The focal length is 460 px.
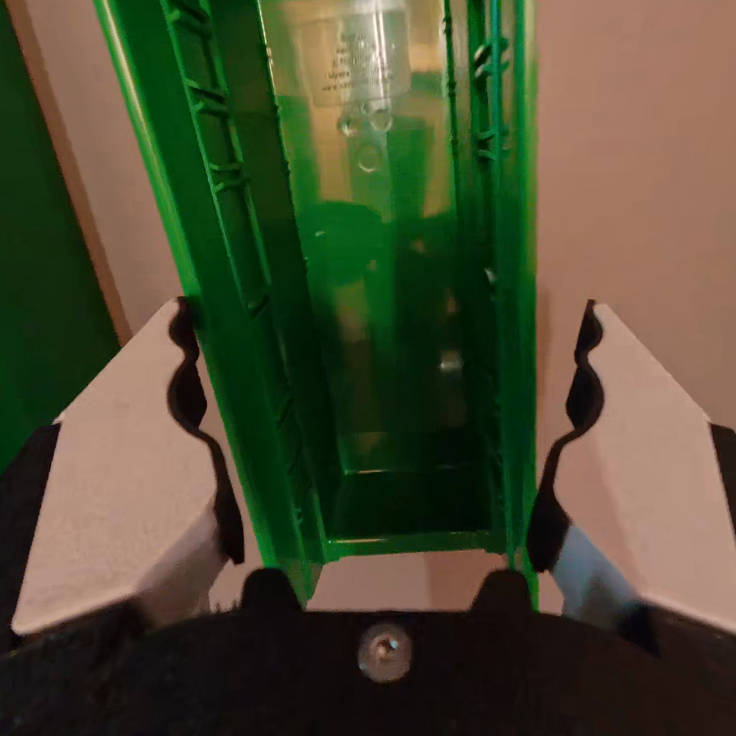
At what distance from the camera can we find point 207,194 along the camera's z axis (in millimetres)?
141

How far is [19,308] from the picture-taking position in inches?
7.52

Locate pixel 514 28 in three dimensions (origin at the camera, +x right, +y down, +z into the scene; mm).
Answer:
(35, -83, 103)

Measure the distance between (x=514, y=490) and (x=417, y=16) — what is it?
189 mm

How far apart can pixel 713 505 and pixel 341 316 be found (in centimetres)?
17.9

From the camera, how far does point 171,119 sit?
125 mm

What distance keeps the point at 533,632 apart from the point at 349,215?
0.612 feet

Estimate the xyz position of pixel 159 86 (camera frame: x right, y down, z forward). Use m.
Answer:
(-0.056, -0.076, 0.121)

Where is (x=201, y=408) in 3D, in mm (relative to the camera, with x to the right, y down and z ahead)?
(-39, 9, 111)

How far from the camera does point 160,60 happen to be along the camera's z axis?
121mm

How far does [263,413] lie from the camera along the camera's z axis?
6.91 inches

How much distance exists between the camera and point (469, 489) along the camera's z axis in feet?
0.794

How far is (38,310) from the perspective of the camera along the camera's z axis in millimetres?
202

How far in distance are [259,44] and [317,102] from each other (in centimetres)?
3.0

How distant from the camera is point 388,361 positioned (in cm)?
23.6

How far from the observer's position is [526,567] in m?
0.176
